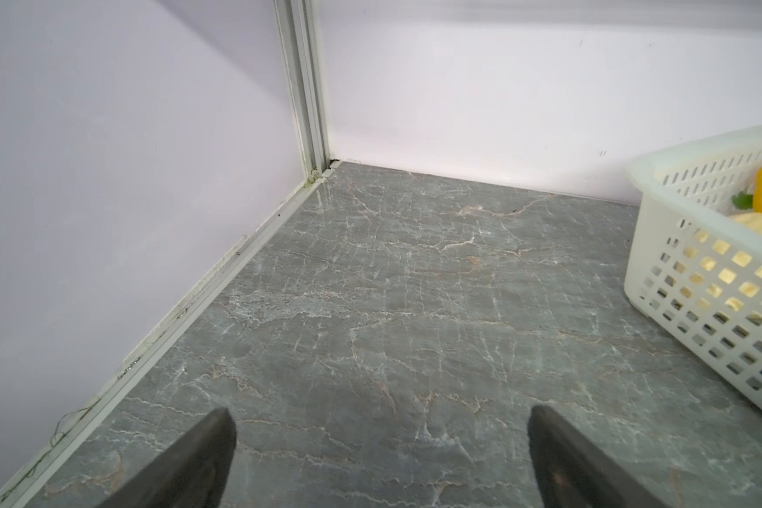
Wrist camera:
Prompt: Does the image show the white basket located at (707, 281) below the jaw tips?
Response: No.

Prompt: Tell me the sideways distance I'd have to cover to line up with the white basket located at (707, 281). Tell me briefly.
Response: Something like 21.3 centimetres right.

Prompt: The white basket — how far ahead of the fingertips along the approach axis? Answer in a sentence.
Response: That'd be 9.8 centimetres.

